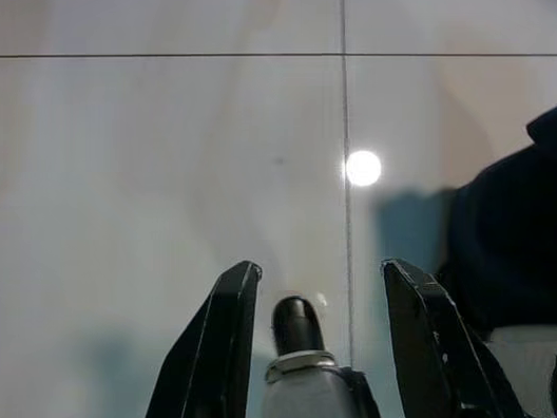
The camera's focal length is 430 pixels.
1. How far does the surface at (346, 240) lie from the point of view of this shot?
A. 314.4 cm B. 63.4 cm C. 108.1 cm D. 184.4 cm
B.
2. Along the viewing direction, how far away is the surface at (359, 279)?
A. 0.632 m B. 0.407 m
A.
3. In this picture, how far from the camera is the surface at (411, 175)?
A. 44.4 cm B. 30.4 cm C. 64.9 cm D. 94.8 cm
C.
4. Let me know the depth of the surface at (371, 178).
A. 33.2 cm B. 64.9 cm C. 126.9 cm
B.
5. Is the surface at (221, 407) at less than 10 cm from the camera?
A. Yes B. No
A.
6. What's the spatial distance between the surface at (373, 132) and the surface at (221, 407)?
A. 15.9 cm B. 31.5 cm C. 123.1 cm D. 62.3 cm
D.
